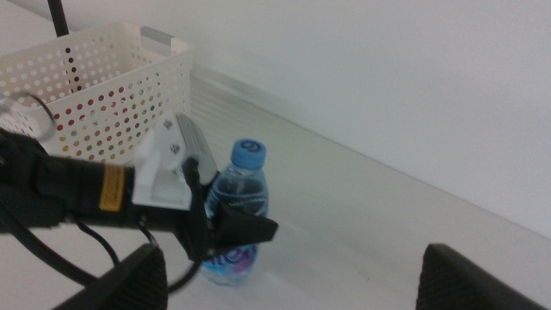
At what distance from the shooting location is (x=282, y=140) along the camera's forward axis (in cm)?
71.4

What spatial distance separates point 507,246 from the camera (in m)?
0.539

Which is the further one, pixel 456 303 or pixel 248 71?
pixel 248 71

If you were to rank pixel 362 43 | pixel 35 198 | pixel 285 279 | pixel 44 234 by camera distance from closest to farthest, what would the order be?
1. pixel 35 198
2. pixel 285 279
3. pixel 44 234
4. pixel 362 43

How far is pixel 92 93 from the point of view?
533 mm

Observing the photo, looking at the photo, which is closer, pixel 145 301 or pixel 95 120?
pixel 145 301

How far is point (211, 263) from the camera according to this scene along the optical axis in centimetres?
42.1

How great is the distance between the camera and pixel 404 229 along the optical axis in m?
0.557

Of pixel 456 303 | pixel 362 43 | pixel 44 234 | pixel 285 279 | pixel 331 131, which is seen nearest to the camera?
pixel 456 303

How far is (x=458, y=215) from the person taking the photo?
58.3 cm

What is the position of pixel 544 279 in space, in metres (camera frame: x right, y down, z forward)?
(0.312, 0.144, 0.498)

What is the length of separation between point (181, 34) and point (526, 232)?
2.218 ft

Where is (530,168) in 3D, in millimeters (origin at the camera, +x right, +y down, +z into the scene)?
(311, 17, 526)

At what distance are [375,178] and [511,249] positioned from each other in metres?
0.197

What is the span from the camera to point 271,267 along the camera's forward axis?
49.8cm

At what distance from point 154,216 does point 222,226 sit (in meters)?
0.058

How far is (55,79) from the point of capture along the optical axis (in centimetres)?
68.1

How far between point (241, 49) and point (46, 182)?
49.1 cm

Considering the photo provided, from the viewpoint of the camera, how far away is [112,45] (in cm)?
74.6

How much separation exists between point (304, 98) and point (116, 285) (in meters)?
0.640

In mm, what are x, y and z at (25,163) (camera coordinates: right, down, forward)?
(-185, 6, 318)

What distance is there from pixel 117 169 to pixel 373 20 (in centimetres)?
38.7

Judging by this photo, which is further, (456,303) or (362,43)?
(362,43)
